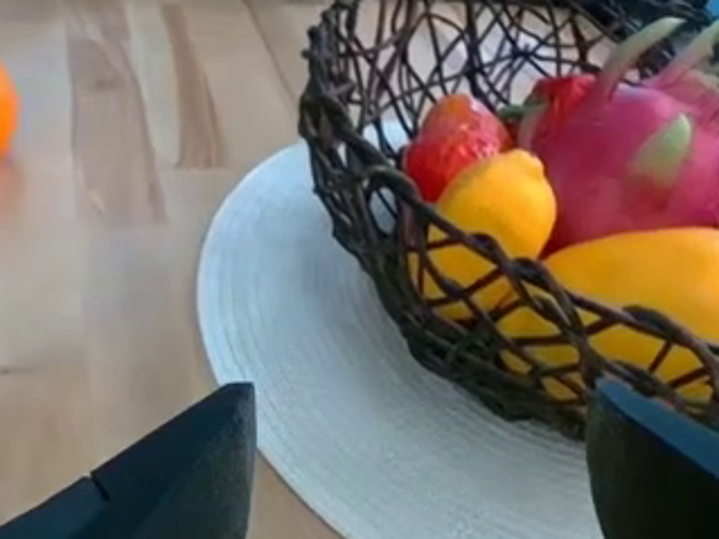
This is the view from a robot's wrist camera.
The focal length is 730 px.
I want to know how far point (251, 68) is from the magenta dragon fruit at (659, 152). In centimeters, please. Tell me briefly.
Estimated: 30.8 cm.
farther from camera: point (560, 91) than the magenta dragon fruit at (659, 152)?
yes
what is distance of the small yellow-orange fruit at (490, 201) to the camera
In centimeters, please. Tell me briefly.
The camera is 27.5 cm from the small yellow-orange fruit at (490, 201).
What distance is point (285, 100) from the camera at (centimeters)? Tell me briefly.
Looks like 49.5 cm.
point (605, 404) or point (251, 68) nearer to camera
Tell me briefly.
Closer: point (605, 404)
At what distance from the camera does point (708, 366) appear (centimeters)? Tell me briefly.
Close to 20.3 cm.
